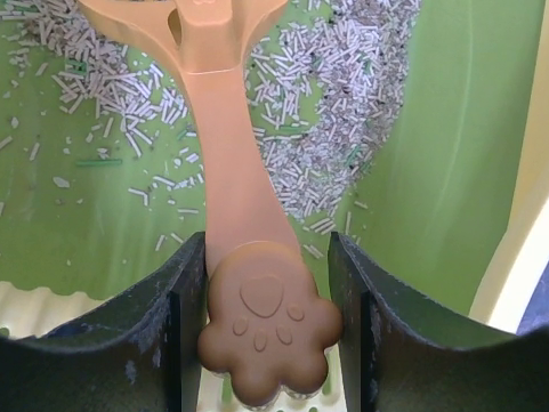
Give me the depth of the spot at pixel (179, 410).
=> 10.0 centimeters
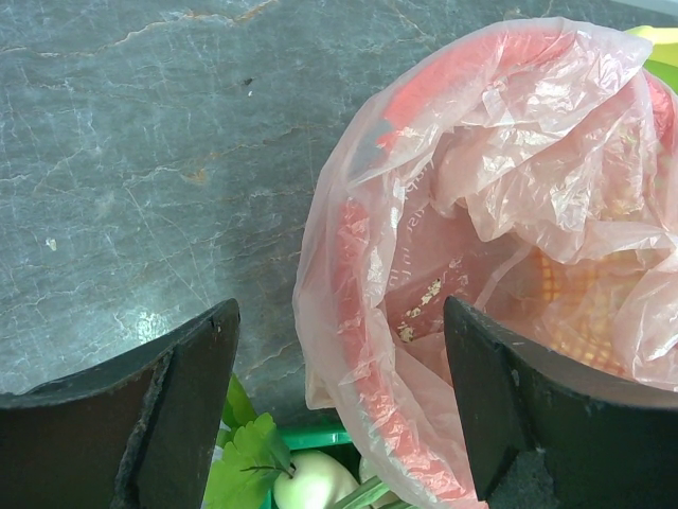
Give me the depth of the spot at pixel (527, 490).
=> 8.0 centimeters
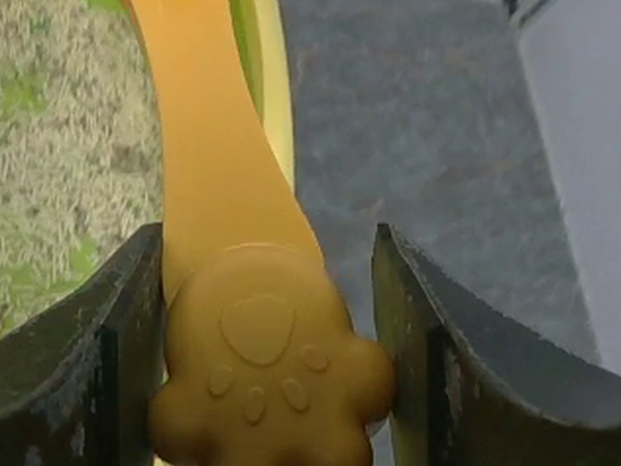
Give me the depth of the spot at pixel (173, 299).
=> 12.3 centimeters
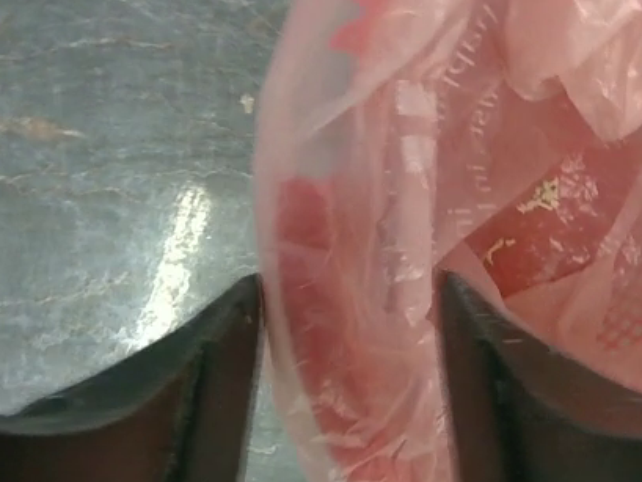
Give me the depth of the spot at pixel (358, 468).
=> 14.2 centimeters
